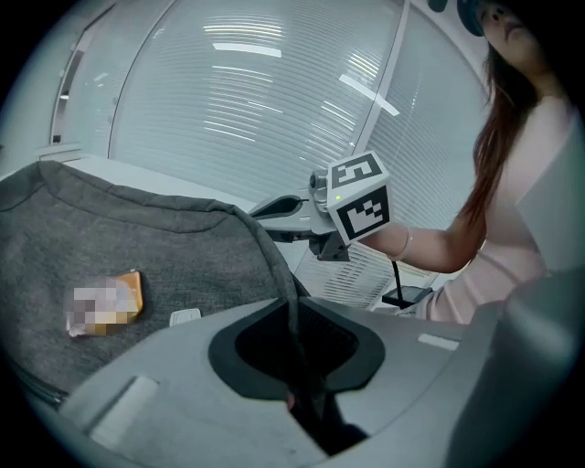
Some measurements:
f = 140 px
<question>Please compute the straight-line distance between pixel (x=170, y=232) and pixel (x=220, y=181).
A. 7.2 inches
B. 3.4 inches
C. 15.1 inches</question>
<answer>C</answer>
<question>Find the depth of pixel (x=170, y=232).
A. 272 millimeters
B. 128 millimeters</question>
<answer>B</answer>
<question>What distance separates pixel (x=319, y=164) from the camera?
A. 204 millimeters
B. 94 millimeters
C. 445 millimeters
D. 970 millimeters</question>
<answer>C</answer>
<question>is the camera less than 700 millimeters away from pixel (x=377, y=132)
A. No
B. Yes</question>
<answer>B</answer>
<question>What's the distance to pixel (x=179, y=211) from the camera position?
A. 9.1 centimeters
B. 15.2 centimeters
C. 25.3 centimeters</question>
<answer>B</answer>
